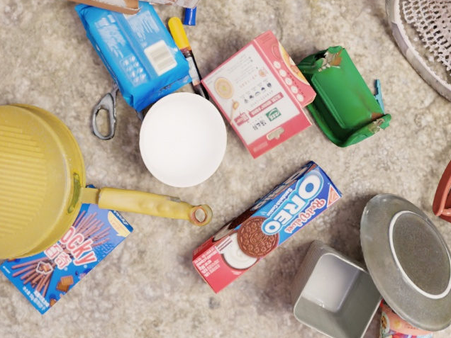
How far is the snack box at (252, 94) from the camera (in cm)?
83.1
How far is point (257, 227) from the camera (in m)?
0.822
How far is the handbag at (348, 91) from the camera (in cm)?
82.9
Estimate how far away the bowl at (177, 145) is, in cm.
83.6
